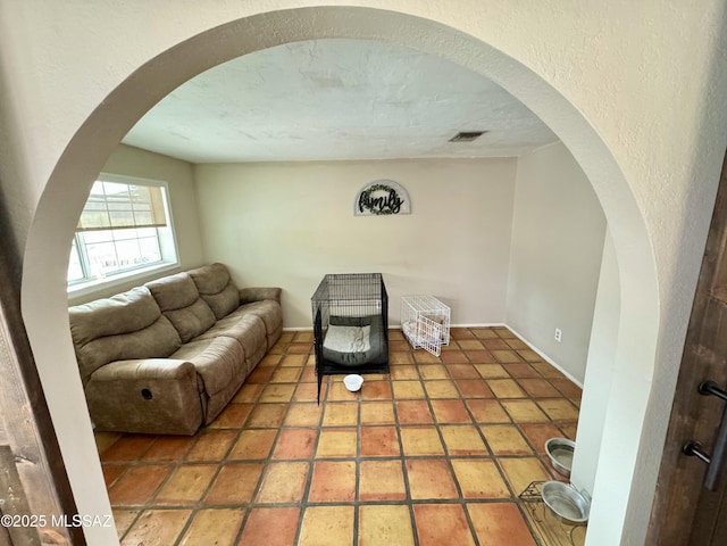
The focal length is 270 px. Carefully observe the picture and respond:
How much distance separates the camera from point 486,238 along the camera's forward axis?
3.45m

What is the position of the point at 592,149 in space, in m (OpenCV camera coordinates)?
(0.54, -0.29, 0.65)

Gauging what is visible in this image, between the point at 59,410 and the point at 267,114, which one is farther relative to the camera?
the point at 267,114

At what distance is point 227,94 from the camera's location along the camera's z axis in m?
1.48

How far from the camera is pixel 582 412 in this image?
1.45 meters

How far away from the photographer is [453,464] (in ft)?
5.36

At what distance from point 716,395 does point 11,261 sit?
64.8 inches

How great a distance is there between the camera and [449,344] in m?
3.17

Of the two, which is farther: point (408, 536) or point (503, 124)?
point (503, 124)

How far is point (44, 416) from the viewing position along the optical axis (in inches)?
27.0

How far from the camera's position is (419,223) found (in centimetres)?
341

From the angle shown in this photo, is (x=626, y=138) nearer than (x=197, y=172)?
Yes

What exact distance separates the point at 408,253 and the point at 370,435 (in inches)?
85.5

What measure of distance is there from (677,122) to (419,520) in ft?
5.77

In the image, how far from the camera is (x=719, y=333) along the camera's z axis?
25.0 inches

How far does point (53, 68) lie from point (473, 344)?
136 inches

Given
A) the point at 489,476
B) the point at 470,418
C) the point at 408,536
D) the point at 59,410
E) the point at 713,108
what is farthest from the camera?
the point at 470,418

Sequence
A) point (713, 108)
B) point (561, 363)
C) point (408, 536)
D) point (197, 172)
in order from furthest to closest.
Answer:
1. point (197, 172)
2. point (561, 363)
3. point (408, 536)
4. point (713, 108)

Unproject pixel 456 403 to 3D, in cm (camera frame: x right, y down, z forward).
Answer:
(73, 103, 216)

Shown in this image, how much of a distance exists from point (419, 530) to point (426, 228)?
2823 mm

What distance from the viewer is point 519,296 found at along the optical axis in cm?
329

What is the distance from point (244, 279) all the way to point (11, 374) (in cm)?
297

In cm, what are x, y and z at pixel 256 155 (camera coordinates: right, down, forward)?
(-114, -124, 289)
